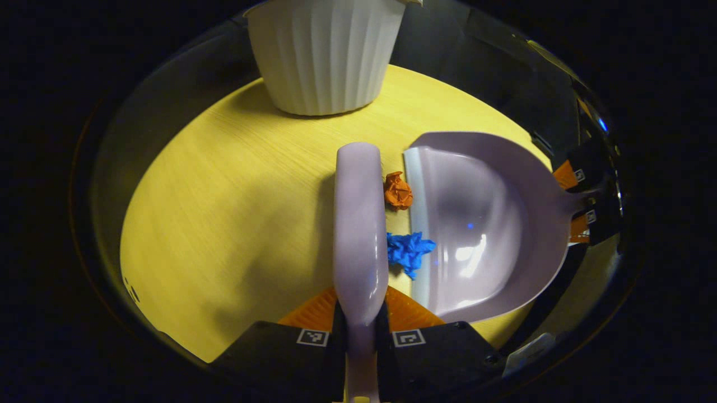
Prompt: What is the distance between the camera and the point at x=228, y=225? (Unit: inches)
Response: 5.9

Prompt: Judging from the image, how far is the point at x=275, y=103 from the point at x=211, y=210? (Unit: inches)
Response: 7.4

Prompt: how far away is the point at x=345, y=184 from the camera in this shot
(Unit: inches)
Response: 5.0

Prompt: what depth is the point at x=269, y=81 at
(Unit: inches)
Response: 5.8

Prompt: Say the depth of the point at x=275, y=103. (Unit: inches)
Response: 8.0

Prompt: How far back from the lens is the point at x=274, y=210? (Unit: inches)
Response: 6.4

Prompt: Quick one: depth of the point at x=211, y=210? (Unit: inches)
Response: 6.1

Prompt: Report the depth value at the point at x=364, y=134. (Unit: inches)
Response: 8.1

